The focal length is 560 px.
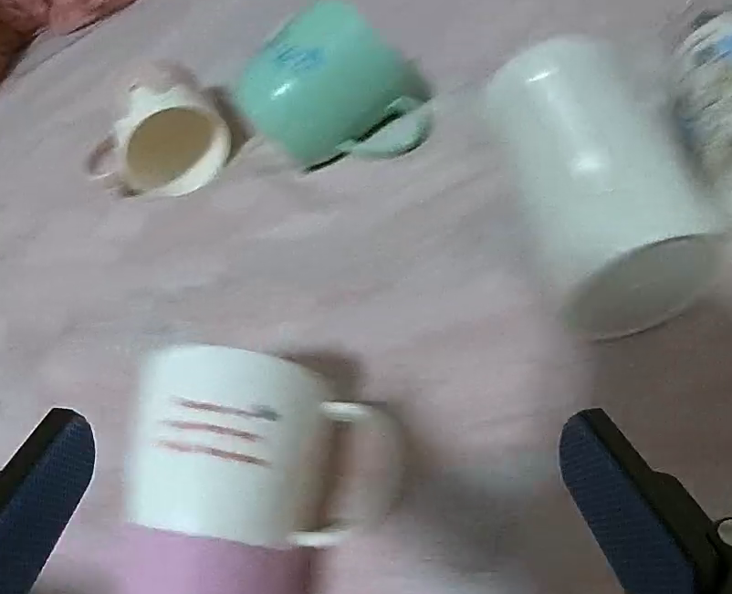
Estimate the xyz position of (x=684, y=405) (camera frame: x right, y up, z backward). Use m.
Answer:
(0.128, -0.046, -0.197)

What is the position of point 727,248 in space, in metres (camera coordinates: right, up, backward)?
(0.168, 0.019, -0.221)

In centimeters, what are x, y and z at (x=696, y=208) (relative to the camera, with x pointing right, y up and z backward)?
(12.1, 2.9, -17.7)

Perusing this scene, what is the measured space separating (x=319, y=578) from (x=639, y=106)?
0.236 metres

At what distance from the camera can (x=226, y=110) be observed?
45.2 cm

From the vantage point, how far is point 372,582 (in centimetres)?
20.3

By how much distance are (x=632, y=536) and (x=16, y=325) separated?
453 millimetres

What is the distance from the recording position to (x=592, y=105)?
0.658 ft

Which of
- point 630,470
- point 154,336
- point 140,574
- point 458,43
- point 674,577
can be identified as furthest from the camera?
point 458,43

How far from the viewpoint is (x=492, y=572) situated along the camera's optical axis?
18.8 centimetres

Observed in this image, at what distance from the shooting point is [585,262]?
7.37 inches

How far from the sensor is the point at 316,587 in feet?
0.685

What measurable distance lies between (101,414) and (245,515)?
170 mm

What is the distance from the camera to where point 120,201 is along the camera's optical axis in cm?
43.5

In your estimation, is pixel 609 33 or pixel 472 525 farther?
pixel 609 33

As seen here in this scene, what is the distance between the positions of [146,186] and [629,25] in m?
0.378

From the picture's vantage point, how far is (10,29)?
86.1cm

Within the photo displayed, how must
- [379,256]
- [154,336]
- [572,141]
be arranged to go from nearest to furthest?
[572,141], [379,256], [154,336]

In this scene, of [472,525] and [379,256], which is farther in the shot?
[379,256]

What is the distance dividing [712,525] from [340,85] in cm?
30.0

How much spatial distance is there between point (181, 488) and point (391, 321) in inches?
5.20

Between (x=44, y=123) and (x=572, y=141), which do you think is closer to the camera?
(x=572, y=141)

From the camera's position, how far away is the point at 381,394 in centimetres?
25.3
